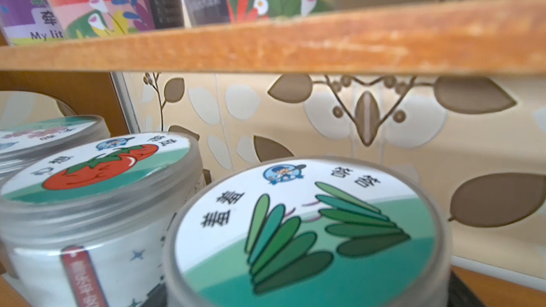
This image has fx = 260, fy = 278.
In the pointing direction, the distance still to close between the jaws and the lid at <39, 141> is 0.087 meters.
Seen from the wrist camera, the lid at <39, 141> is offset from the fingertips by 0.175 meters left.
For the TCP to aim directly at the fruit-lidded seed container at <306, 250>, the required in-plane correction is 0.000 meters left and 0.032 meters up.
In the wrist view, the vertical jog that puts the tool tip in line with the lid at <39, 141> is 0.007 meters up.
